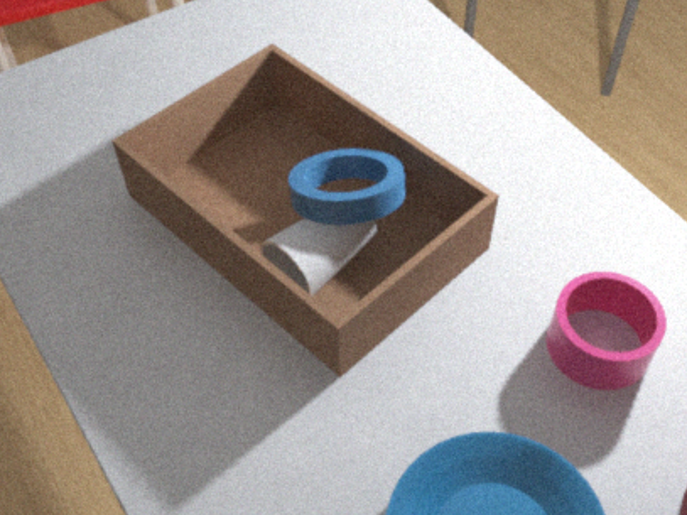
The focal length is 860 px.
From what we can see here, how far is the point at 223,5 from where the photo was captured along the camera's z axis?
1060 mm

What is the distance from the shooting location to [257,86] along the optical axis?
0.906 metres

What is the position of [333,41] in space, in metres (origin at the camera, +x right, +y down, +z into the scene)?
(-0.012, -0.251, 1.016)

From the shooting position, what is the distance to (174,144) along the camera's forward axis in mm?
863

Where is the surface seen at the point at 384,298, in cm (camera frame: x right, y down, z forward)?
(3.3, 3.3, 70.4)

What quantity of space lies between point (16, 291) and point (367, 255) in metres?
0.325

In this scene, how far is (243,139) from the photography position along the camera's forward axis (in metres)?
0.912

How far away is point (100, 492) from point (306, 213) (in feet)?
3.368

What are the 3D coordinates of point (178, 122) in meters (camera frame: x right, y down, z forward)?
(-0.161, -0.131, 0.849)

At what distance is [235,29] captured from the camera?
1031 millimetres

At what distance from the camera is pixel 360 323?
27.49 inches

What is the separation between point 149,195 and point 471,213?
305mm

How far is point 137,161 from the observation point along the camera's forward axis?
79.3 centimetres

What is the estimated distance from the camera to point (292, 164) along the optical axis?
88.8 cm

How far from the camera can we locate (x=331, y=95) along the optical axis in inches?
33.67
